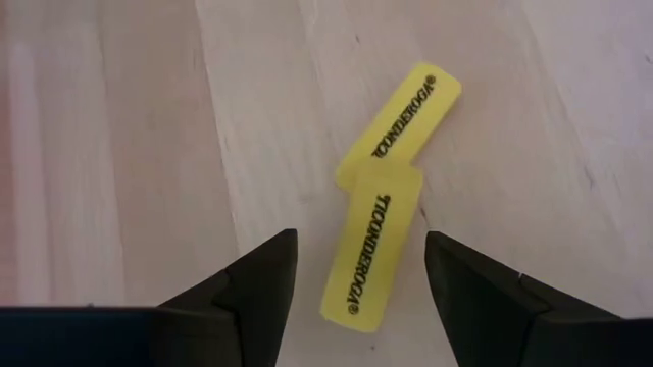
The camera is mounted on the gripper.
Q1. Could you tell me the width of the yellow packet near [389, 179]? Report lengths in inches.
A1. ~0.8 in

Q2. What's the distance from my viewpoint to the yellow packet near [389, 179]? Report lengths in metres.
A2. ~0.118 m

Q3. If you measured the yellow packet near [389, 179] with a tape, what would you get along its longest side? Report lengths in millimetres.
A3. ~60 mm

